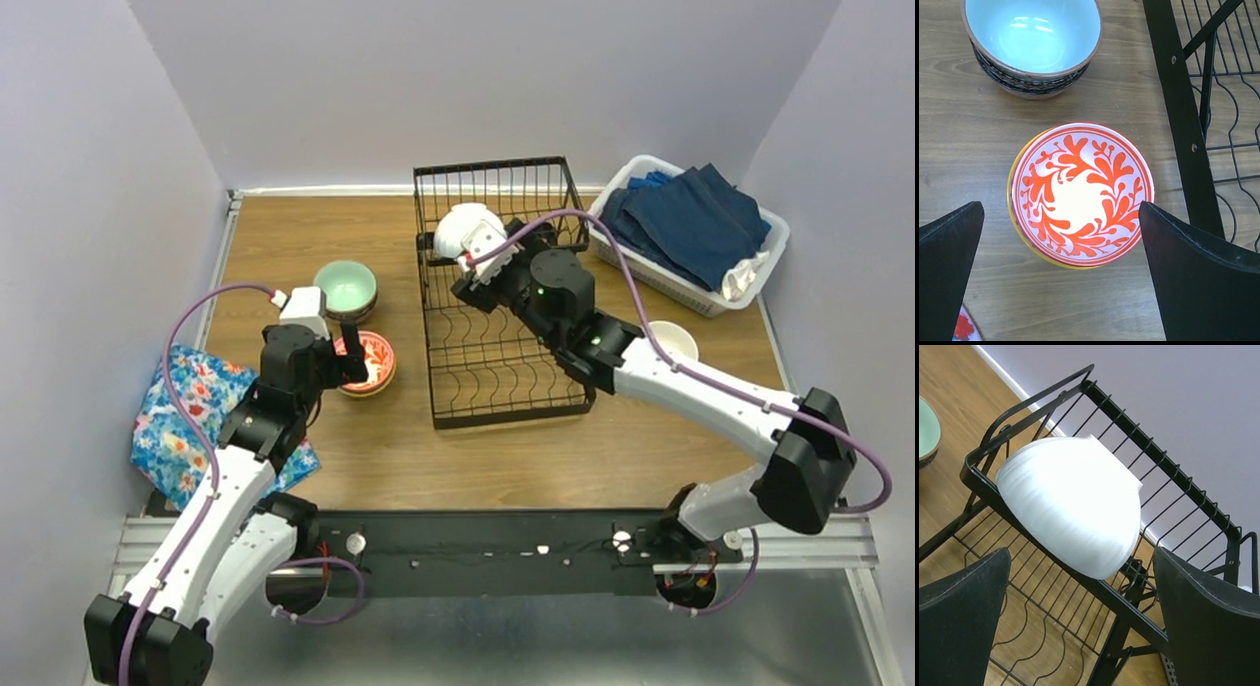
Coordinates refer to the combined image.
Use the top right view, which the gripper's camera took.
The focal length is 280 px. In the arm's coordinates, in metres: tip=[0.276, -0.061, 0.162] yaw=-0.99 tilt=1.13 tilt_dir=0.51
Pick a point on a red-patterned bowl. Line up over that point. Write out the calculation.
Red-patterned bowl: at (1081, 196)
Spot straight below the gripper: (1049, 223)
Error right in the image ≈ 0.030 m
Error up in the image ≈ 0.026 m
Image right, in the arm's axes = (cos(yaw), sin(yaw)) = (cos(-0.99), sin(-0.99)) = (0.549, -0.836)
Image up, in the arm's axes = (-sin(yaw), cos(yaw)) = (0.836, 0.549)
Move = error right · image right + error up · image up = 0.030 · (0.549, -0.836) + 0.026 · (0.836, 0.549) = (0.038, -0.011) m
New position = tip + move = (0.276, -0.061) + (0.038, -0.011) = (0.314, -0.072) m
Length of the move = √(0.038² + (-0.011)²) = 0.040 m
Lined up already (within 0.02 m)? 0.040 ≥ 0.02, so no
